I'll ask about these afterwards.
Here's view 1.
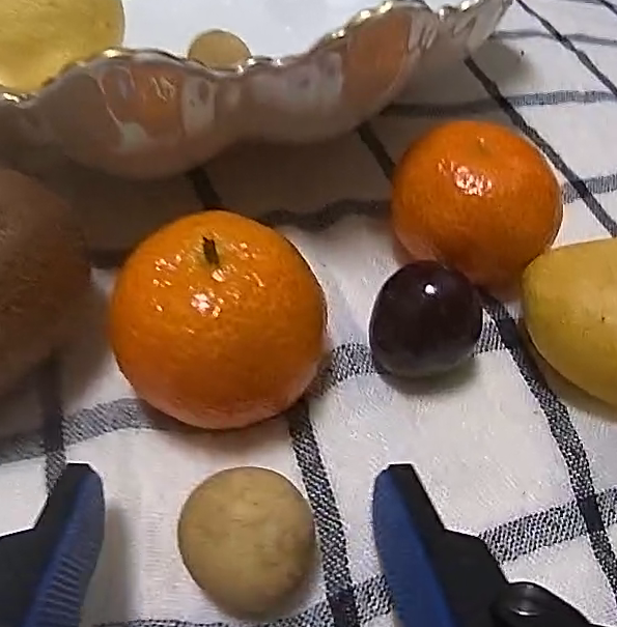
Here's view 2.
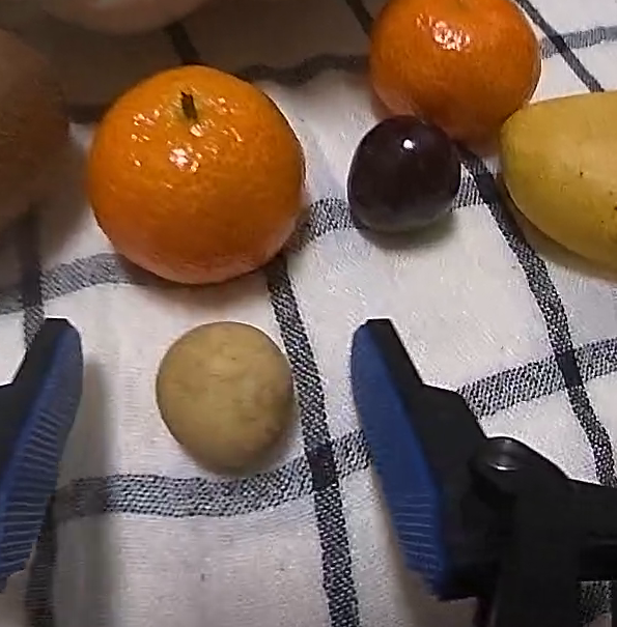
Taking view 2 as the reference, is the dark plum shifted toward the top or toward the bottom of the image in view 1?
toward the bottom
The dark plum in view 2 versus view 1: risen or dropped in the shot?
risen
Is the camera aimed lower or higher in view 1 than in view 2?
higher
